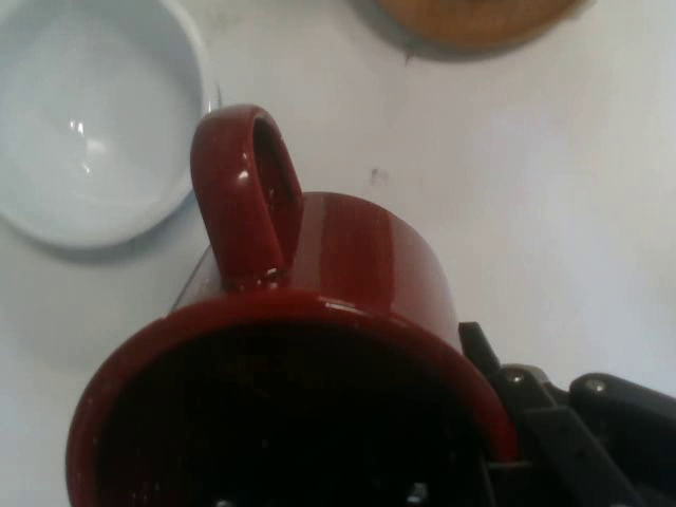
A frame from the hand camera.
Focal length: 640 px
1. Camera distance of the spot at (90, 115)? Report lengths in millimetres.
approx. 389 mm
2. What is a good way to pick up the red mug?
Grip its handle and keep it upright
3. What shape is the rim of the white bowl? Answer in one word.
Round
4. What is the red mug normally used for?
Holding drinks
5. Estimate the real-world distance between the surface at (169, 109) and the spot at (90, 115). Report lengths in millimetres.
approx. 50 mm
